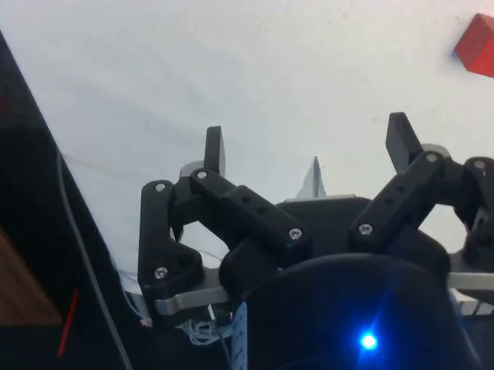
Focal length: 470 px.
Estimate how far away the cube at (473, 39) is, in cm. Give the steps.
Physical size ≈ 6.7 cm
Opposite edges: (473, 16), (473, 72)
Size in the image = 72 - 16 = 56 px
Depth = focal length * physical size / size in the image = 470 * 6.7 / 56 = 56.2 cm
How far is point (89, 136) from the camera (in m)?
0.678
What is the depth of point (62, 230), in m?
1.024
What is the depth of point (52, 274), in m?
1.090
